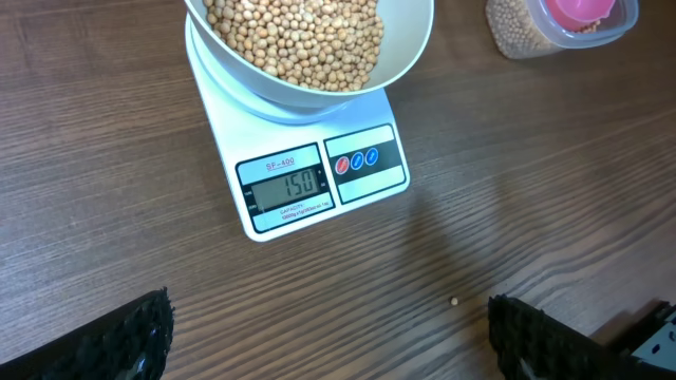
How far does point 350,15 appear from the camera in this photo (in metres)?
0.26

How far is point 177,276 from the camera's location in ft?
0.81

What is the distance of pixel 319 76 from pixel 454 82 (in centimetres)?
18.5

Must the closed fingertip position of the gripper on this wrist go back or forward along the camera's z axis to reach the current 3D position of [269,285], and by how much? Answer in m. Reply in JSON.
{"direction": "forward", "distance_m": 0.171}

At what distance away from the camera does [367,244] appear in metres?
0.30

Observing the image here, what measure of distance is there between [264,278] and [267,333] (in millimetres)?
41

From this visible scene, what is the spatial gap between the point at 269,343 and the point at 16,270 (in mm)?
171

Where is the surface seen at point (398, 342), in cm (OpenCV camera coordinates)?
(5.2, 13.2, 29.8)

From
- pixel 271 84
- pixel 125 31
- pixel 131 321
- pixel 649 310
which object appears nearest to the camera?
pixel 131 321

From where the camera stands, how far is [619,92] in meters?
0.47

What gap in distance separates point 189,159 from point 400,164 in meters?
0.17

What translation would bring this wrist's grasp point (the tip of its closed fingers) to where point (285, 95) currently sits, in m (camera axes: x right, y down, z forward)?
(-0.031, -0.091, 0.109)

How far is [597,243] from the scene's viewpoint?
40.6cm

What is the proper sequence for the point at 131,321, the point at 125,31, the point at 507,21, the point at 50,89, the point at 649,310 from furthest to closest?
the point at 649,310 → the point at 507,21 → the point at 125,31 → the point at 50,89 → the point at 131,321

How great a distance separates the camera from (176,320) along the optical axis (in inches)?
9.49

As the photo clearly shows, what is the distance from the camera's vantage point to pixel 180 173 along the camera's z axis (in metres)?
0.26

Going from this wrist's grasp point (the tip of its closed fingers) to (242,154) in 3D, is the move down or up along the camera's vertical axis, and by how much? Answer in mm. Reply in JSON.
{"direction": "up", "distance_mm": 61}

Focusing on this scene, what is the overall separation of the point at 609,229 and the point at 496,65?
247mm

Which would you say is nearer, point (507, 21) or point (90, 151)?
point (90, 151)

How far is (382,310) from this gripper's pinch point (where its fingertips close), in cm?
21.7

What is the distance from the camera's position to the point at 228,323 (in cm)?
25.2

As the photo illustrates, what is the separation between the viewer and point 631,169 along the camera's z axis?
451mm

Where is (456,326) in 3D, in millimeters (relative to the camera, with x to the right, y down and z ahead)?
(110, 128, 321)

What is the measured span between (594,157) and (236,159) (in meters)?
0.43

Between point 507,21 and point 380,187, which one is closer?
point 380,187

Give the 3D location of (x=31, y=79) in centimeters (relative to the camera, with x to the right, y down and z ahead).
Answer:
(-21.1, -7.6, 23.2)

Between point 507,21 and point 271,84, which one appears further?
point 507,21
